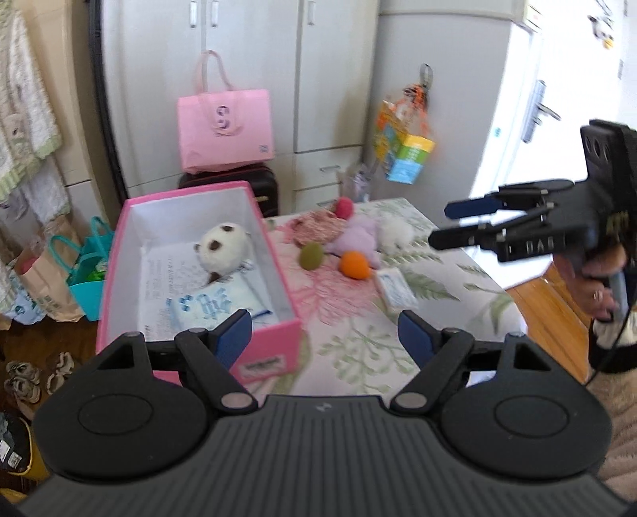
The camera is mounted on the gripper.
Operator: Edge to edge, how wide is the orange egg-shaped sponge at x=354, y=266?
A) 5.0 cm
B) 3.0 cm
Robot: A
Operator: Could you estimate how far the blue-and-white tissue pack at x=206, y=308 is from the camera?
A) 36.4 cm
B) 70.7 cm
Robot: A
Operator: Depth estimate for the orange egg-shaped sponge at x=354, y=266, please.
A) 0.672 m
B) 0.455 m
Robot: B
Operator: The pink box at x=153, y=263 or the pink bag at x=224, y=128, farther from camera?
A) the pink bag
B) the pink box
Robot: A
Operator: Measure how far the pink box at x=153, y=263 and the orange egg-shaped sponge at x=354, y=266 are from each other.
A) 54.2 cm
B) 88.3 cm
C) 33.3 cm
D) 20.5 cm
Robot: C
